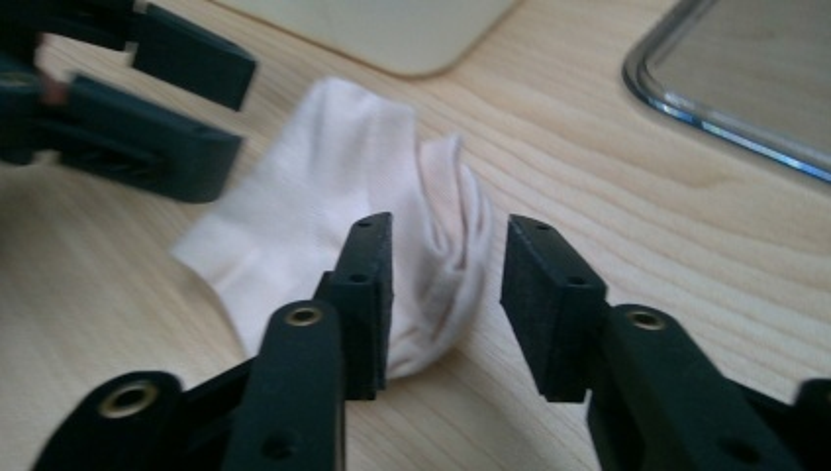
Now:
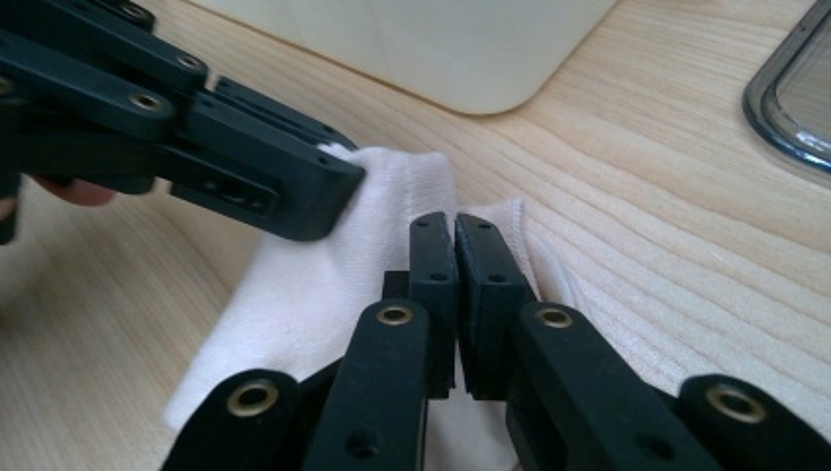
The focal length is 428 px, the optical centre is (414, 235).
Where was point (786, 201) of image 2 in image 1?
[646, 141]
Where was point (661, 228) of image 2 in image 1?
[550, 162]
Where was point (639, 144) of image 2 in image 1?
[540, 100]
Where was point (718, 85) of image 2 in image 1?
[606, 55]
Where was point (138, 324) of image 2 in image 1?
[107, 246]
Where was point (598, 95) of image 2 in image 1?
[511, 62]
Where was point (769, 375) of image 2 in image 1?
[617, 263]
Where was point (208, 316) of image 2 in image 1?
[171, 238]
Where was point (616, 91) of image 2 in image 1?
[526, 59]
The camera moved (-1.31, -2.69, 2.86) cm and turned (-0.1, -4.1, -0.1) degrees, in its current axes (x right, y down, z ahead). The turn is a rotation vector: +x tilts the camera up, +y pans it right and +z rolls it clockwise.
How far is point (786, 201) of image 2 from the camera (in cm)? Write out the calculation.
Match in image 1: (646, 141)
Lens distortion: small
With the camera's turn undone = (646, 141) rotated by (0.1, 4.1, 0.1) degrees = (688, 137)
Disparity in x = 688 - 786 = -98 px
Pixels from centre = 688 - 414 = 274 px
Depth = (focal length · move right - pixels from centre · move ahead) / disparity = (428 · (-1.31) - 274 · 2.86) / (-98) = (-560.68 - 783.64) / (-98) = -1344.32 / (-98) = 13.7 cm
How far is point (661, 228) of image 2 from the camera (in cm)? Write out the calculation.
Match in image 1: (550, 162)
Lens distortion: small
With the camera's turn undone = (550, 162) rotated by (0.1, 4.1, 0.1) degrees = (585, 160)
Disparity in x = 585 - 661 = -76 px
Pixels from centre = 585 - 414 = 171 px
Depth = (focal length · move right - pixels from centre · move ahead) / disparity = (428 · (-1.31) - 171 · 2.86) / (-76) = (-560.68 - 489.06) / (-76) = -1049.74 / (-76) = 13.8 cm
